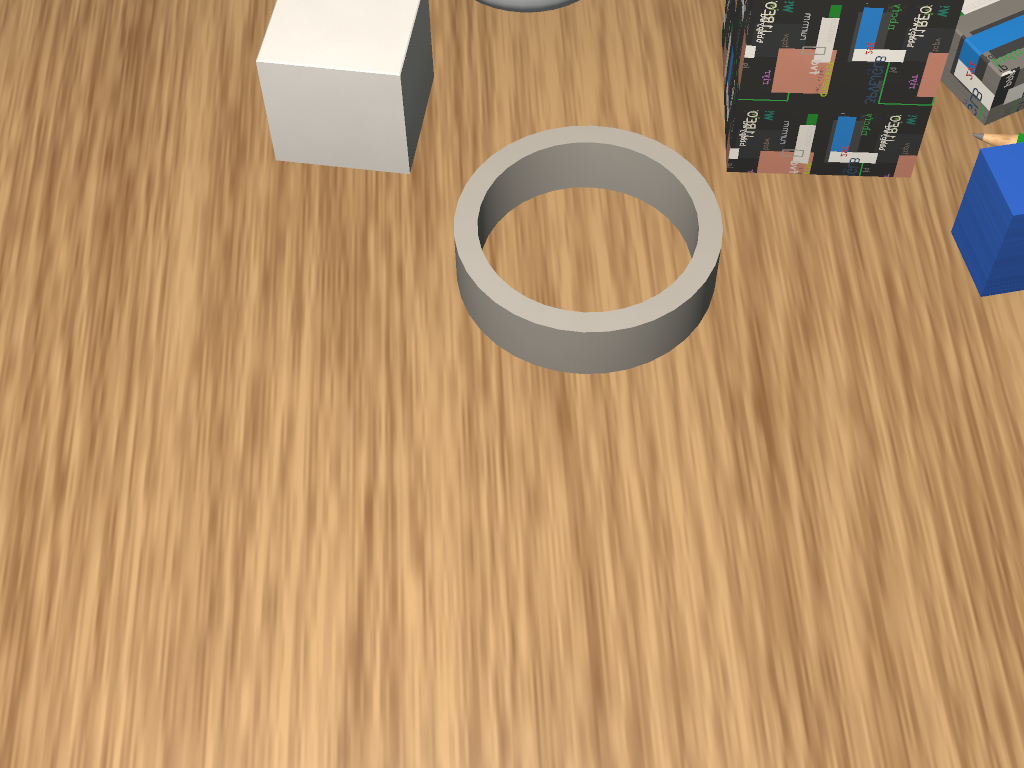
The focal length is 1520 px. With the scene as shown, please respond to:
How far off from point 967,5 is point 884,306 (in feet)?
0.43

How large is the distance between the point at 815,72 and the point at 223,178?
0.22m

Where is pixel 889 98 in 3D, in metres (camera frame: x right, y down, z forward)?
(0.132, -0.100, 0.531)

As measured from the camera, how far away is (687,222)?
540 mm

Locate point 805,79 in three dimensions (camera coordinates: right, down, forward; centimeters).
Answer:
(10.1, -10.5, 52.6)

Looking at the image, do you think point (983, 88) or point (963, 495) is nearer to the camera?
point (963, 495)

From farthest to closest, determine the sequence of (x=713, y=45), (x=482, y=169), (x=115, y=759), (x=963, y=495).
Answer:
1. (x=713, y=45)
2. (x=482, y=169)
3. (x=963, y=495)
4. (x=115, y=759)

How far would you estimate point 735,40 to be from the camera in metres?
0.55

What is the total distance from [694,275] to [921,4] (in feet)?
0.37

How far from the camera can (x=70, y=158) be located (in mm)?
575

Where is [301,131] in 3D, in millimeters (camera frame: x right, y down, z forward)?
(-77, -92, 557)

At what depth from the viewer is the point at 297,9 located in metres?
0.55

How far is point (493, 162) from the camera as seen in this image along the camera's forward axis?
0.54 m

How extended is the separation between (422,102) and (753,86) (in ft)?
0.42

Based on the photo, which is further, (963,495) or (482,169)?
(482,169)

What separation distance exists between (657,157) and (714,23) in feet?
0.33

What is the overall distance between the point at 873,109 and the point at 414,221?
16.8cm

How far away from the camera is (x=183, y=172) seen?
57.0 cm

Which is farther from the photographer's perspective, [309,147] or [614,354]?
[309,147]

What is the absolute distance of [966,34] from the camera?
0.57 metres

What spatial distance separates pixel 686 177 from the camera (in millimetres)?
534

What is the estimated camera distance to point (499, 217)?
21.79 inches

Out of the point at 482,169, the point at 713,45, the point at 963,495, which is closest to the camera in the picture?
the point at 963,495
